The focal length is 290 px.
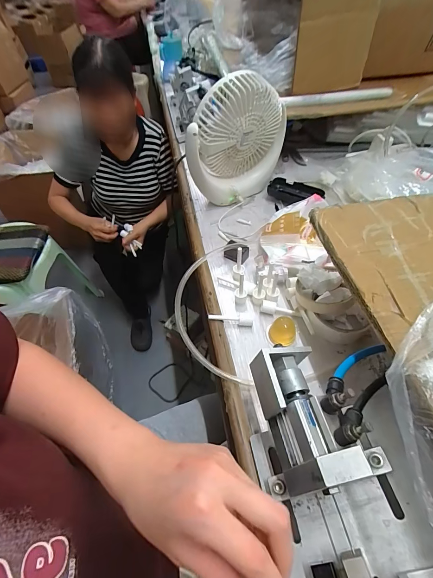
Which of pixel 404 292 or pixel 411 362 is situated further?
pixel 404 292

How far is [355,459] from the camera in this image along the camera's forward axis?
0.221 meters

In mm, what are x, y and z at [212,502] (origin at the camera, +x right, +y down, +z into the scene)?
(-3, 126, 172)

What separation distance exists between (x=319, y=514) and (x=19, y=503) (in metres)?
0.244

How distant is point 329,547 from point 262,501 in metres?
0.137

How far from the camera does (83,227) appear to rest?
94.0 cm

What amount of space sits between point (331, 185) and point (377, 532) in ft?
1.887

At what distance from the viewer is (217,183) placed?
57.9cm

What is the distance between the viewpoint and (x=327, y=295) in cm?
40.5

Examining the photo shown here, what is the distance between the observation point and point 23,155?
1484 mm

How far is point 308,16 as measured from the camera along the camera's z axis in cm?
53.3

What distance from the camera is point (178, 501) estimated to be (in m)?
0.177

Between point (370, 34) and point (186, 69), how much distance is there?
47.9cm

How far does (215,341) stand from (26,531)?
27.1cm

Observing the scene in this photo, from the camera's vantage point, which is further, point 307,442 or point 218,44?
point 218,44

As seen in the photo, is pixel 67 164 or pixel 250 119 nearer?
pixel 250 119

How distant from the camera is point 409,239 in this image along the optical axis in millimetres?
319

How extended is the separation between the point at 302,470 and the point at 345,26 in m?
0.767

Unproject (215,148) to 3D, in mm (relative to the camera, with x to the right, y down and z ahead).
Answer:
(-2, -244, 506)

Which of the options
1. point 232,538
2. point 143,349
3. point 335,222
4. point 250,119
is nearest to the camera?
point 232,538

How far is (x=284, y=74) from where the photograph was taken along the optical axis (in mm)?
602

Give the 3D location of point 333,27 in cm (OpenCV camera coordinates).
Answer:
(22.9, -51.2, 56.8)

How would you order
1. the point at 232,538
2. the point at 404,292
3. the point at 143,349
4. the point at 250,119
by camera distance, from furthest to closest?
1. the point at 143,349
2. the point at 250,119
3. the point at 404,292
4. the point at 232,538
